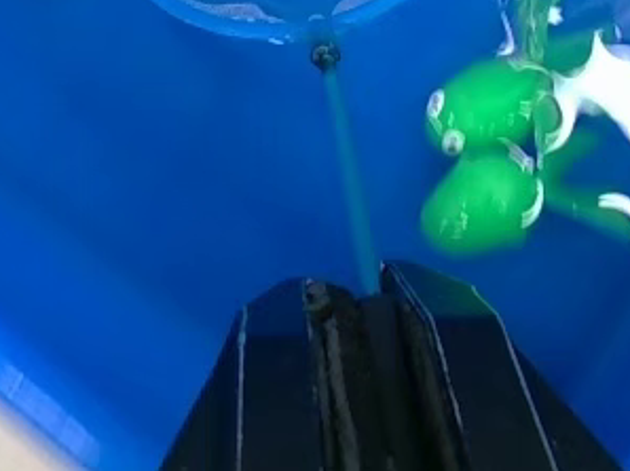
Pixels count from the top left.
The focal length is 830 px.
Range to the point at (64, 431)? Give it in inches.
The camera is 5in from the point at (64, 431).
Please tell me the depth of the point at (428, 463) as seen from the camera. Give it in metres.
0.06m or so.
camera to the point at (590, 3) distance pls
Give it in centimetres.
15cm from the camera.
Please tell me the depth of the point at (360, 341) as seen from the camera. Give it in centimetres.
It's about 7cm away.
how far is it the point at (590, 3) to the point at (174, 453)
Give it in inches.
Just about 5in.
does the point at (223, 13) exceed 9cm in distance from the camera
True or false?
True.
